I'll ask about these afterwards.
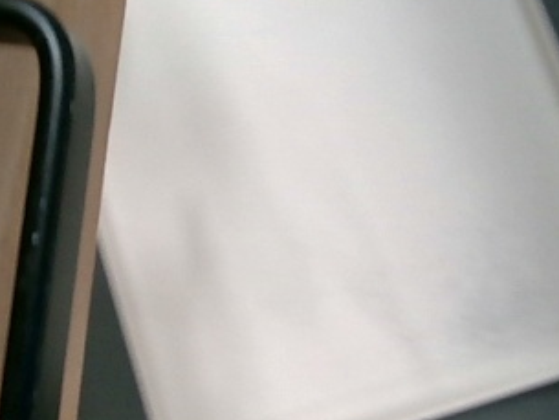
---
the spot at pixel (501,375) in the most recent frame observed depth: 14.8 in
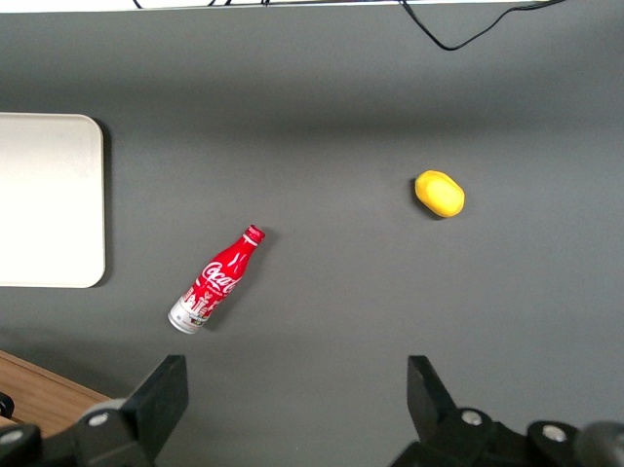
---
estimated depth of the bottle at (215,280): 21.9 in
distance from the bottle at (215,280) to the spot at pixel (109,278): 7.5 in
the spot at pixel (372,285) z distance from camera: 24.0 in
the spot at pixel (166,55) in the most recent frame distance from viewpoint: 22.8 in
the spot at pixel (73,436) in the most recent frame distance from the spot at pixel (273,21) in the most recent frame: 24.4 in
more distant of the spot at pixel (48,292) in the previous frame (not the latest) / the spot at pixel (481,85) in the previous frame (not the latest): the spot at pixel (481,85) in the previous frame (not the latest)
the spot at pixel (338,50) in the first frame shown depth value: 16.4 in
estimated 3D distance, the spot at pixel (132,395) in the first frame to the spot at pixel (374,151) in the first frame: 7.7 in
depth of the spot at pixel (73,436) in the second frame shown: 3.7 in
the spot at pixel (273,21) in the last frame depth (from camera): 22.8 in
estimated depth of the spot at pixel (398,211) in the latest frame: 23.8 in
